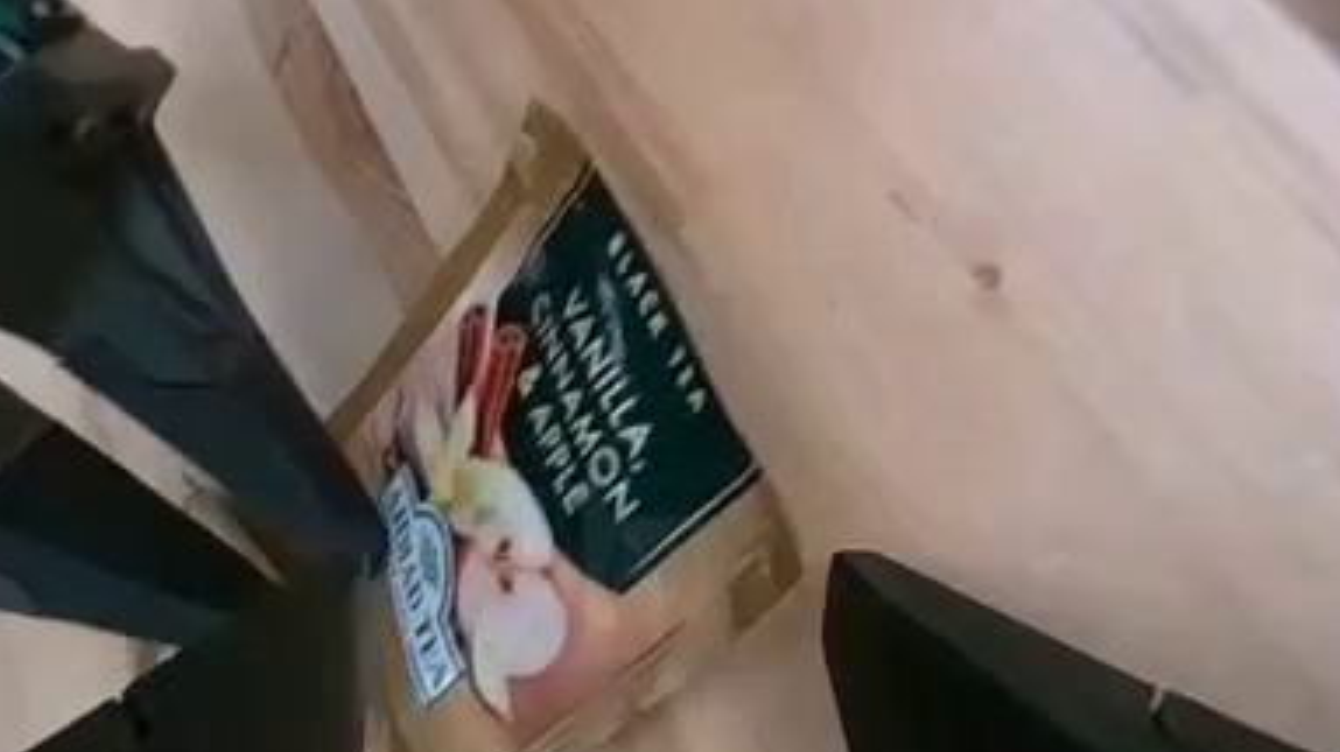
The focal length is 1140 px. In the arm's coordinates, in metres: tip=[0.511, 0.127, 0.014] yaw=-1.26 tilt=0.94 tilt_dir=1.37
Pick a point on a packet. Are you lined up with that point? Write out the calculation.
Packet: pixel (575, 452)
Spot straight below the gripper: (694, 581)
Offset right in the image ~ -0.016 m
Offset up in the image ~ 0.012 m
Image right, in the arm's axes = (cos(yaw), sin(yaw)) = (cos(-1.26), sin(-1.26)) = (0.306, -0.952)
Image up, in the arm's axes = (-sin(yaw), cos(yaw)) = (0.952, 0.306)
Move = offset right * image right + offset up * image up = -0.016 * (0.306, -0.952) + 0.012 * (0.952, 0.306) = (0.007, 0.019) m
Goal = tip + move = (0.511, 0.127) + (0.007, 0.019) = (0.518, 0.146) m
Length of the move = sqrt(0.007**2 + 0.019**2) = 0.02025 m
Lined up (within 0.02 m)? 0.02025 >= 0.02, so no
